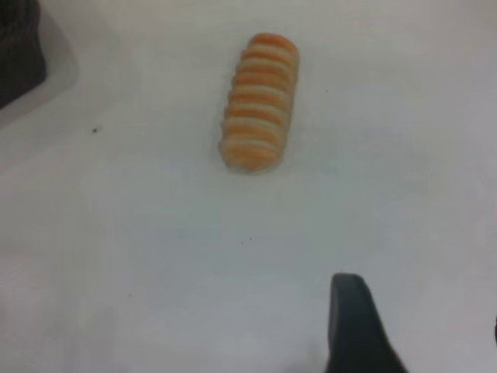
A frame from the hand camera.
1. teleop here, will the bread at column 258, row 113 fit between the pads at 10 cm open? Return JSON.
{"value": true}
